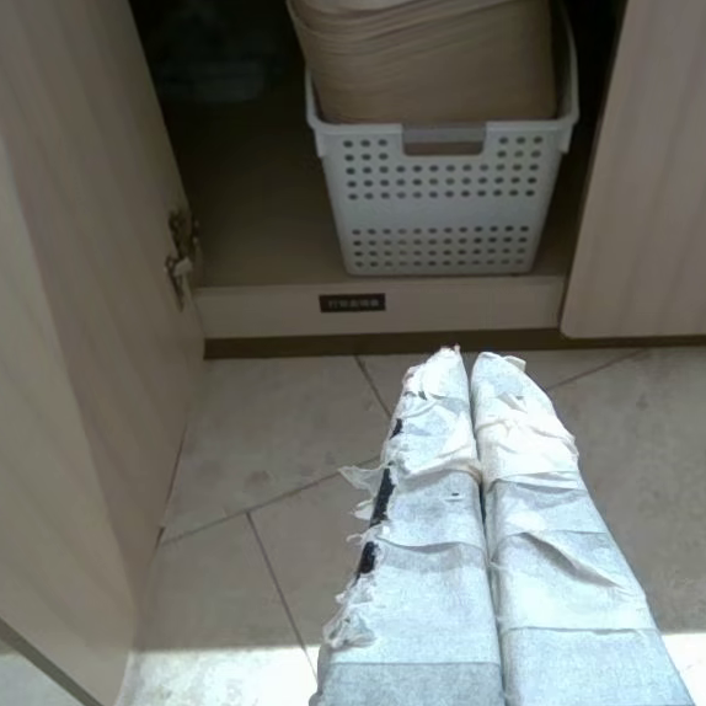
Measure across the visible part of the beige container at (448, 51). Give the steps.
Physical size ≈ 23.4 cm
Opposite edges: (304, 51), (551, 51)
Apparent size = 551 − 304 = 247 px
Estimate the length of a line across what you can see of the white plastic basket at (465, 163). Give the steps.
Physical size ≈ 24.4 cm
Opposite edges: (328, 190), (568, 143)
Apparent size = √((568 − 328)² + (190 − 143)²) = 245 px
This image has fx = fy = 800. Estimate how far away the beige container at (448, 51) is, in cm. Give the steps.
Depth = focal length × physical size ÷ apparent size = 800 × 23.4 ÷ 247 = 75.8 cm
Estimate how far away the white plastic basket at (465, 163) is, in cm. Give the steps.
Depth = focal length × physical size ÷ apparent size = 800 × 24.4 ÷ 245 = 79.7 cm
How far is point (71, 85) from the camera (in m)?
0.579
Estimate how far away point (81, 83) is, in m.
0.592
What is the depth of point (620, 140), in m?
0.687
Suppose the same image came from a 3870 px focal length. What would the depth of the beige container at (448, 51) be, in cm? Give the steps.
Depth = focal length × physical size ÷ apparent size = 3870 × 23.4 ÷ 247 = 366.6 cm
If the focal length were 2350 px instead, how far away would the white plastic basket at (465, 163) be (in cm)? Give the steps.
Depth = focal length × physical size ÷ apparent size = 2350 × 24.4 ÷ 245 = 234.0 cm
